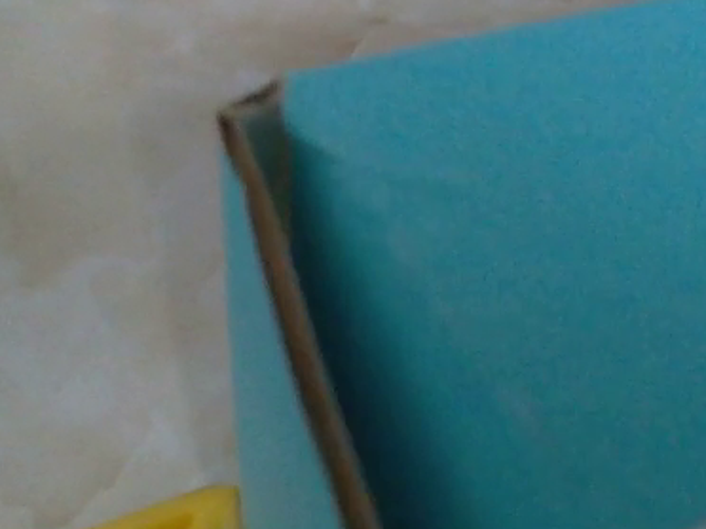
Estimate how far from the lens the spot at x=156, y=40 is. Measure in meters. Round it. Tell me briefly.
From where the picture was taken, the spot at x=156, y=40 is about 0.19 m away.
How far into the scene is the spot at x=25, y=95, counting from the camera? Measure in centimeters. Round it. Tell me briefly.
The distance from the camera to the spot at x=25, y=95 is 18 cm.
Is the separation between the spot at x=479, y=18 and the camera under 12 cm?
Nope
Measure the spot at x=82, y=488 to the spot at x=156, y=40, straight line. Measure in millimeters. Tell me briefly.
The spot at x=82, y=488 and the spot at x=156, y=40 are 112 mm apart.
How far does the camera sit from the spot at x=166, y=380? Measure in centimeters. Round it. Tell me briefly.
The spot at x=166, y=380 appears at a camera distance of 15 cm.
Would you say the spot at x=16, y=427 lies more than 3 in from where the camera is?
Yep
